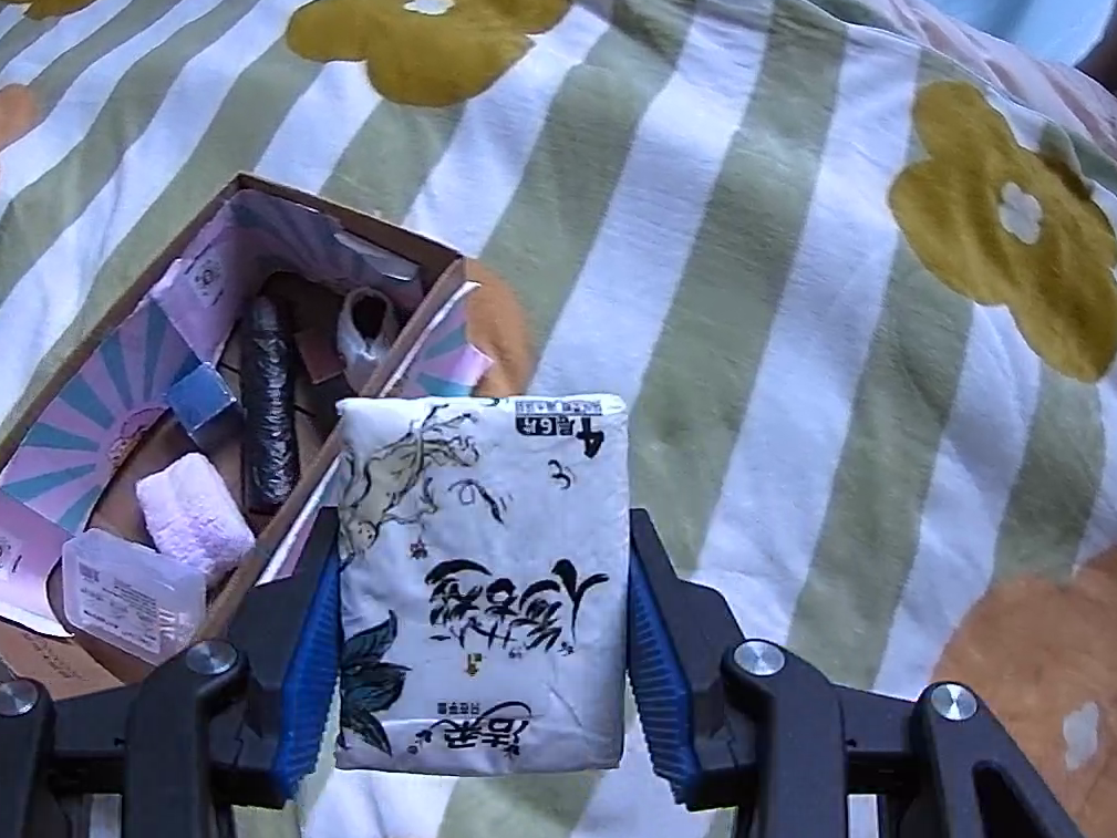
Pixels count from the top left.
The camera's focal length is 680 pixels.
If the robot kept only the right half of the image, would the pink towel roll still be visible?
no
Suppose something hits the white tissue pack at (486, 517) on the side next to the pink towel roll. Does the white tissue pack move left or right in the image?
right
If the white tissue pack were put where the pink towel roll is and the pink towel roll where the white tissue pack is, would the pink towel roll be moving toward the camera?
yes
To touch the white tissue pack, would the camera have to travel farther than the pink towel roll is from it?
no
